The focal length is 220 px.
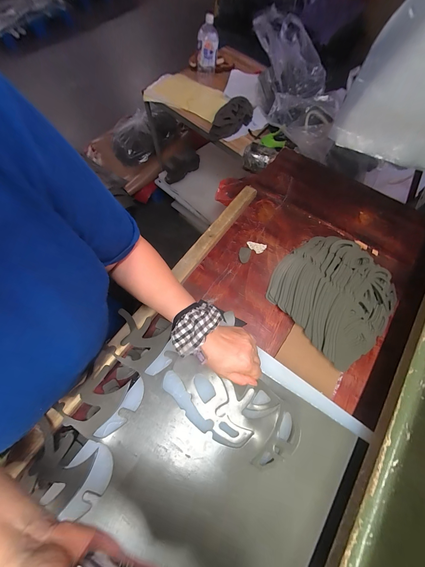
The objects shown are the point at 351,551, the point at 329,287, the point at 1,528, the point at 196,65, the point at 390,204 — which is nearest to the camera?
the point at 1,528

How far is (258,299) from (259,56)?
1224mm

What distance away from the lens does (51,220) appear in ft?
0.641

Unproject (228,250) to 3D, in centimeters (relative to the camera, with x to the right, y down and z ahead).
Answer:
(3.8, -7.5, 51.6)

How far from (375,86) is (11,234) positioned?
0.494 metres

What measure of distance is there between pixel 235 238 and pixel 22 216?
41.2 cm

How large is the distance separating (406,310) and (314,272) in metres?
0.215

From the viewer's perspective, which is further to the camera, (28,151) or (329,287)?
(329,287)

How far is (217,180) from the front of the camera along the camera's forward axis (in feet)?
4.537

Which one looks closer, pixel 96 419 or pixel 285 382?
pixel 96 419

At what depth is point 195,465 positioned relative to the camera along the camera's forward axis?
329 mm

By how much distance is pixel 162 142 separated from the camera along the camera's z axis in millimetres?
1364

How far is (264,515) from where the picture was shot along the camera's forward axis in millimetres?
312

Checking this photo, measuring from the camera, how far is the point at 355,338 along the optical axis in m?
0.423

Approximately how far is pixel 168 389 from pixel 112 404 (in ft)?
0.274

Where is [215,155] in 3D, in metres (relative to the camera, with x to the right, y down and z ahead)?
(0.021, -0.761, 1.338)

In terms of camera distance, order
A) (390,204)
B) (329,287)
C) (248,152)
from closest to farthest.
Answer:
(329,287) < (390,204) < (248,152)

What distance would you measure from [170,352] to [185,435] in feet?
0.411

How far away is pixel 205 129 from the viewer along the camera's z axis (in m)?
0.935

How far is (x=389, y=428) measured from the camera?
1.002 feet

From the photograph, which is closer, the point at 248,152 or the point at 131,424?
the point at 131,424

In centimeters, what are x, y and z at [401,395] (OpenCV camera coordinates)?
(26.7, 15.9, 31.8)

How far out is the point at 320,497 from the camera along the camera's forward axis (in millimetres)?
321
